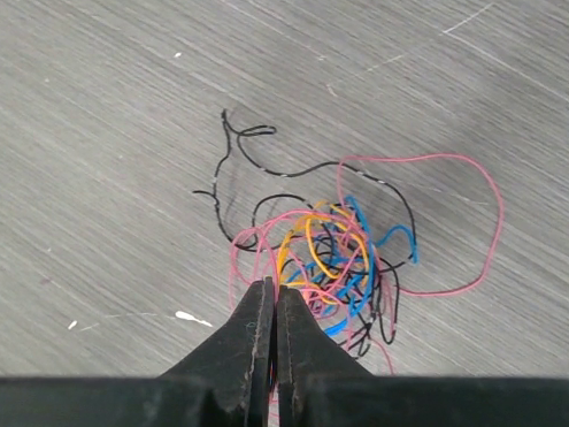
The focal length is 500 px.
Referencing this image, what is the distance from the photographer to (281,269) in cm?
30.5

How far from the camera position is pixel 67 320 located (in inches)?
13.44

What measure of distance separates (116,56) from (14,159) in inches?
3.99

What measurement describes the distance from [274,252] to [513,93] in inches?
6.36

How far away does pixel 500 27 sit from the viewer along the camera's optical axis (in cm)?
27.0

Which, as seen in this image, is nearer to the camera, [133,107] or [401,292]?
[401,292]

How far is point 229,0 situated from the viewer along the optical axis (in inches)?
11.70

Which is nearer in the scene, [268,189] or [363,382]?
[363,382]

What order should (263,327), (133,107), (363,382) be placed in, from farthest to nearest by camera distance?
1. (133,107)
2. (263,327)
3. (363,382)

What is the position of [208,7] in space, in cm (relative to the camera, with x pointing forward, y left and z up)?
(30.0, 4.5, 12.1)

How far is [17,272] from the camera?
13.60 inches

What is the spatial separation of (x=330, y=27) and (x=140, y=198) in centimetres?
15.6

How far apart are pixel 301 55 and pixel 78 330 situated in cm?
23.6

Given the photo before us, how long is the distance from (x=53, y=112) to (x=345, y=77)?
0.624 ft

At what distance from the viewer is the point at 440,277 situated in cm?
28.9

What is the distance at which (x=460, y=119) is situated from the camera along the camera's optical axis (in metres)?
0.279

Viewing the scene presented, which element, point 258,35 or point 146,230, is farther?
point 146,230

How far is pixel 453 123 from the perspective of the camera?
0.917ft

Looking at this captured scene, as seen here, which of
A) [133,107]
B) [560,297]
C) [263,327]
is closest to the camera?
[263,327]

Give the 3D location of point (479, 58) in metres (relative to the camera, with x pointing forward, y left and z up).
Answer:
(0.274, -0.106, 0.084)

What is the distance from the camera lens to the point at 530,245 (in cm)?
27.8

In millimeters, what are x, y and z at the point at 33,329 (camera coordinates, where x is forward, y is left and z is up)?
(348, 178, -83)

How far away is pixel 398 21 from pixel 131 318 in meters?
0.248
